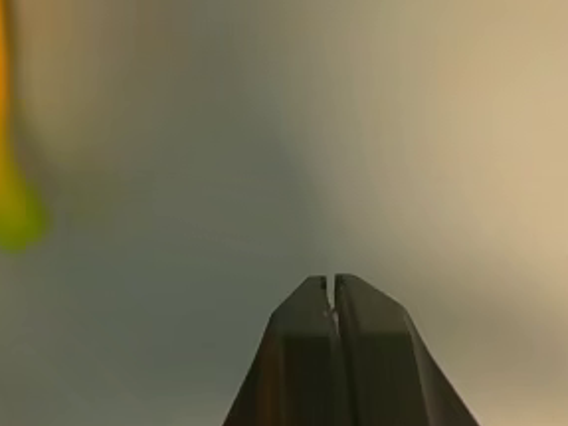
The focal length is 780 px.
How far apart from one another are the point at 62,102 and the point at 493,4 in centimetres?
8.0

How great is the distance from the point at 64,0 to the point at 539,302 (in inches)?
4.06

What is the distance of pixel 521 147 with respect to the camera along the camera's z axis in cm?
14.2

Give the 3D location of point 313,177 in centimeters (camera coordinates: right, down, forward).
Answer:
(0.5, -0.6, 14.4)

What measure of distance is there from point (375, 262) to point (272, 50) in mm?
43

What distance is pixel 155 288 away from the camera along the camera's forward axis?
0.15 metres

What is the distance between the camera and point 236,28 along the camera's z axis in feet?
0.47

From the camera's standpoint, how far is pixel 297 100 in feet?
0.47

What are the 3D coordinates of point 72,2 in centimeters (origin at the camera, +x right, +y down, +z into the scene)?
(-3.9, -3.8, 14.5)

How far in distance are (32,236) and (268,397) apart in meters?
0.07

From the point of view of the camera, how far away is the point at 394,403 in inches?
3.59

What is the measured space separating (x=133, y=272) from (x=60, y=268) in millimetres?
14

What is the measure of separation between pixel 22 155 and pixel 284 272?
5.4 centimetres

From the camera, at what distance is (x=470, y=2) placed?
0.461 ft

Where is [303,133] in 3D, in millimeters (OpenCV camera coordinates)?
(3, -14, 144)

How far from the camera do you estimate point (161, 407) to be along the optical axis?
5.80 inches

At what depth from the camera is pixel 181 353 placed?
0.482 feet

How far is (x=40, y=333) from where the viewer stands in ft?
0.49
